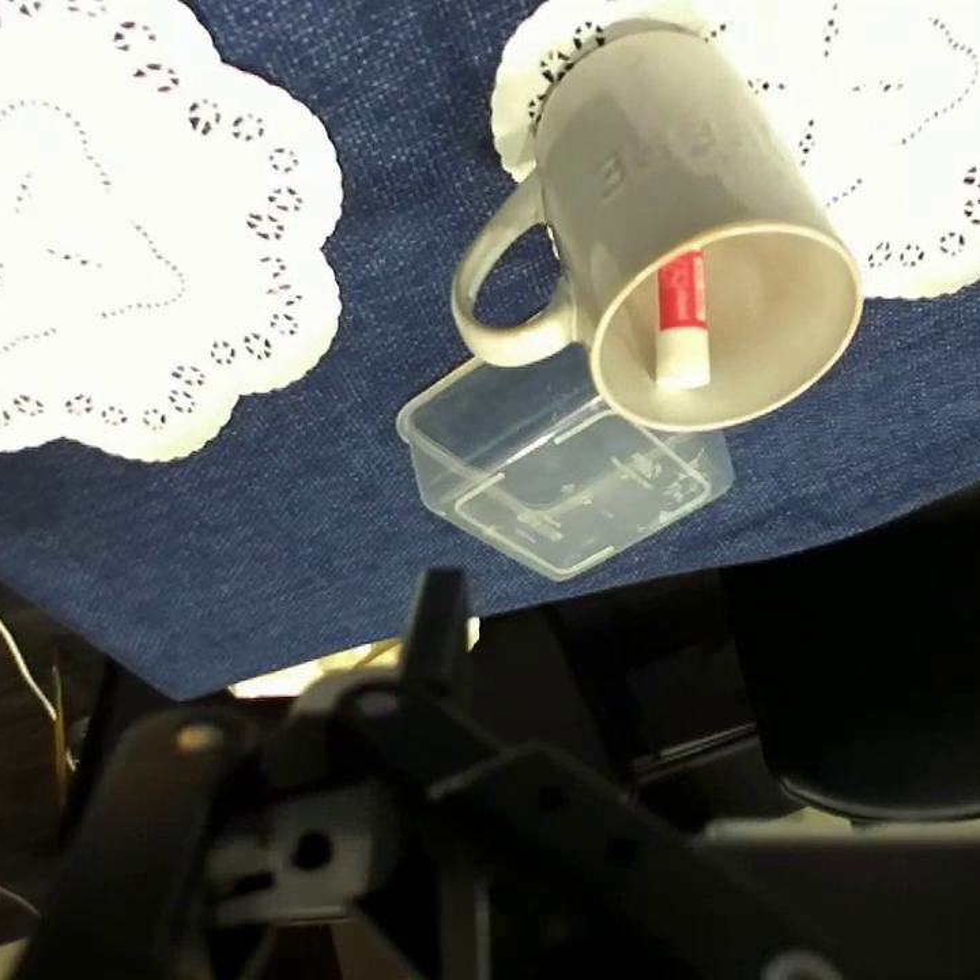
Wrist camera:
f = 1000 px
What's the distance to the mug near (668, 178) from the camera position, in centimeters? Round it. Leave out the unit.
30

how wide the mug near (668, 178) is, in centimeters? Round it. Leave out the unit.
12

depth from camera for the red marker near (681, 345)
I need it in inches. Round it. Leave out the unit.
13

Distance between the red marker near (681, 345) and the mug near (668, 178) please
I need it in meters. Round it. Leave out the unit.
0.06

